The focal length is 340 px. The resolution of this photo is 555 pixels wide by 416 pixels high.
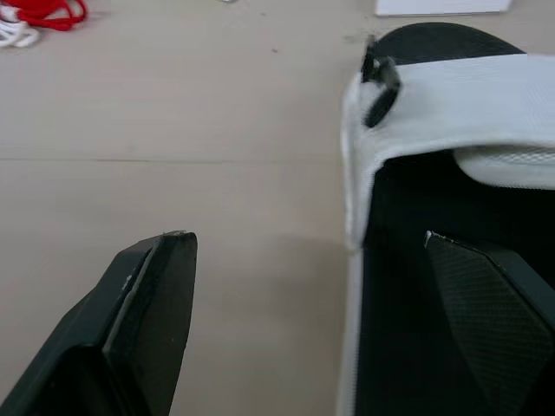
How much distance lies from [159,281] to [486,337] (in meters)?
0.07

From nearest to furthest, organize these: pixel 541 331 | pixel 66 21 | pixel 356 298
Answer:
pixel 541 331
pixel 356 298
pixel 66 21

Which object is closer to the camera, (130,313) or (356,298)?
(130,313)

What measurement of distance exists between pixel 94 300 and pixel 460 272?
8.0 cm

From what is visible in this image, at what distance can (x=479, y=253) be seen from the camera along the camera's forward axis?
0.246 feet

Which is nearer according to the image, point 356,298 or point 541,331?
point 541,331

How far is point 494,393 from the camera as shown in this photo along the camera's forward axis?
2.71 inches

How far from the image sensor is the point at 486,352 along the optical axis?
0.07 metres

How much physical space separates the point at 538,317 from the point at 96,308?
77mm

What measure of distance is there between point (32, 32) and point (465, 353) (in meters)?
0.46

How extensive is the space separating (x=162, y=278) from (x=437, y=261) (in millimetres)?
72

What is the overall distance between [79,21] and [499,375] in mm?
451

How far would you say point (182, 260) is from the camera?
85 mm

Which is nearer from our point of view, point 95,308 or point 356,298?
point 95,308

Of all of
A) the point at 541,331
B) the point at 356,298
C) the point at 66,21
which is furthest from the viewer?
the point at 66,21

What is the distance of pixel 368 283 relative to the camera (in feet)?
0.36

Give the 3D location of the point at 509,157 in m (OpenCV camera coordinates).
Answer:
(0.071, -0.016, 0.103)

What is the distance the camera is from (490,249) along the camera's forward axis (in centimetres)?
7.6

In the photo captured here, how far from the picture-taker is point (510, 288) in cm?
6.5

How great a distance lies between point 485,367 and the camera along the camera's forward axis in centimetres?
7.2

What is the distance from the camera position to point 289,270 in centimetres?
12.2

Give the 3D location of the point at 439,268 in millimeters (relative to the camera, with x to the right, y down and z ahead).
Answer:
(44, 16, 92)

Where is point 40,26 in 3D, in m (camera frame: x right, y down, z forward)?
(-0.255, -0.195, 0.355)
